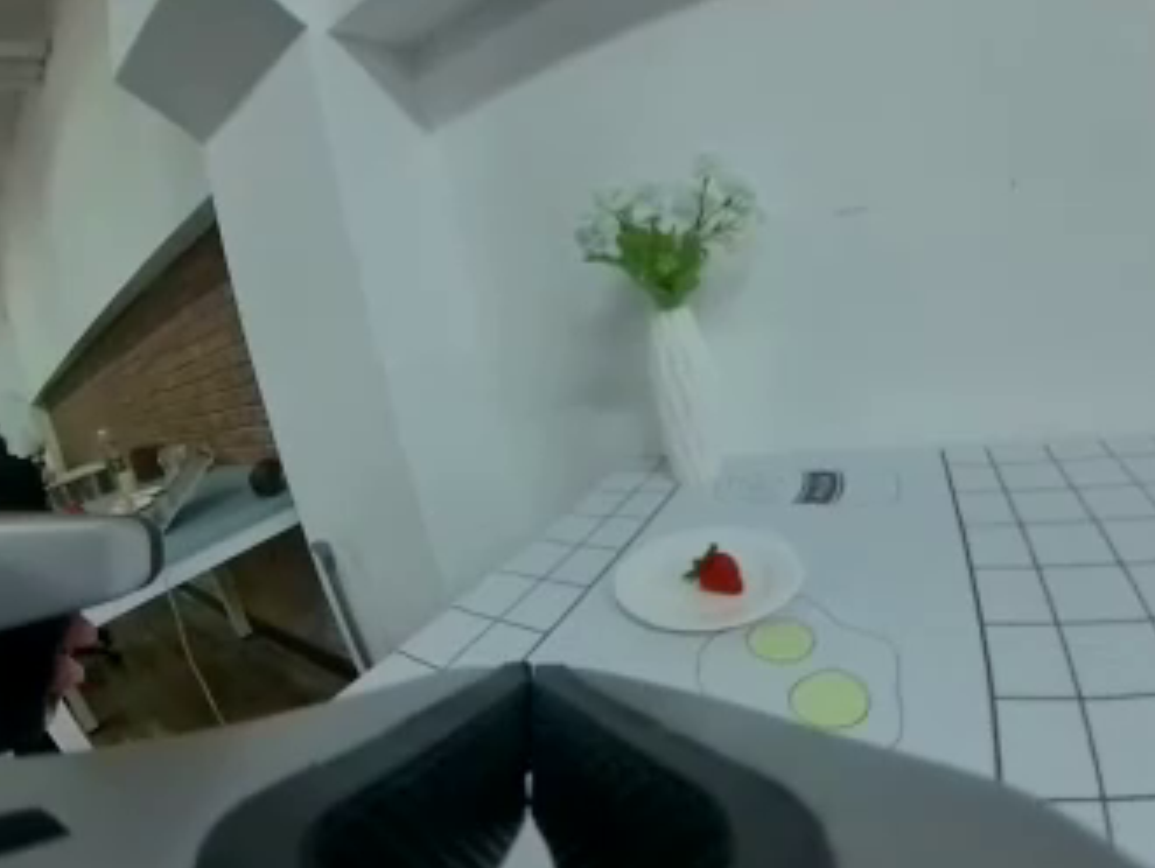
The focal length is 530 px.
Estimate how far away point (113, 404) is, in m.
2.29
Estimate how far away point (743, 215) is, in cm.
51.0
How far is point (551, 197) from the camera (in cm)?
72.4
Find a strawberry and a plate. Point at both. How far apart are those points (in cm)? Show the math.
Strawberry: at (715, 568), depth ≈ 38.7 cm
Plate: at (656, 600), depth ≈ 39.5 cm
Offset in the image plane ≈ 5.2 cm
Depth offset = 39.5 - 38.7 = 0.8 cm
Total distance = √(offset in the image plane² + depth offset²) = √(5.2² + 0.8²) = 5.3 cm
